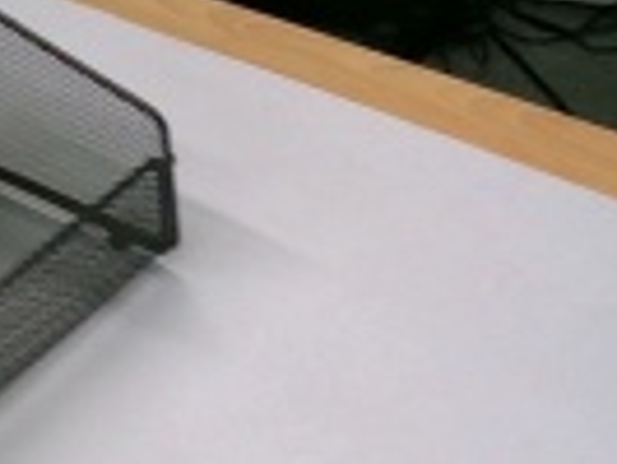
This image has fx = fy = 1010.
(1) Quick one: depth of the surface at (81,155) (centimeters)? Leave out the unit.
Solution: 42.2
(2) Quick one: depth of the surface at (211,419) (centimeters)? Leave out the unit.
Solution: 36.6
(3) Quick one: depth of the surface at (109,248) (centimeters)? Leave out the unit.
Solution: 39.3
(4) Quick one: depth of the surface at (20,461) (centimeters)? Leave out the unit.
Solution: 34.8
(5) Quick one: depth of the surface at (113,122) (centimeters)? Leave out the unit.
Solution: 39.7
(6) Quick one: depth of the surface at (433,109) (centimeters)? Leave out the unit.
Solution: 55.0
